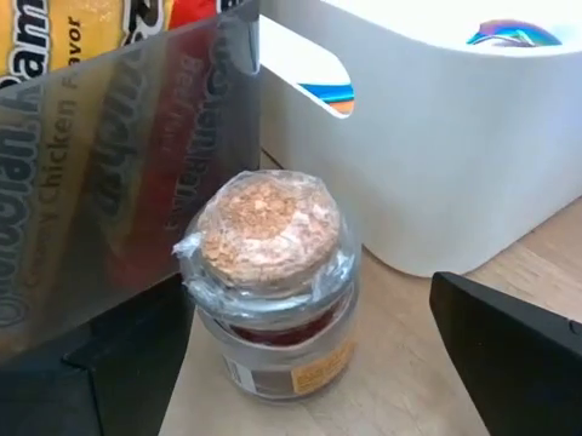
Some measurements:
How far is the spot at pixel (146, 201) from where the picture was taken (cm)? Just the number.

11.3

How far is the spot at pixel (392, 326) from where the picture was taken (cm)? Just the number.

12.2

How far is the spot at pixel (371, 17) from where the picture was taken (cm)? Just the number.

7.8

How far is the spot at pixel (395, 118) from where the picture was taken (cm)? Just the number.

8.8

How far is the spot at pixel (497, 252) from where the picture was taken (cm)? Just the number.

13.4

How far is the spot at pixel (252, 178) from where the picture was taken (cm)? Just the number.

8.6

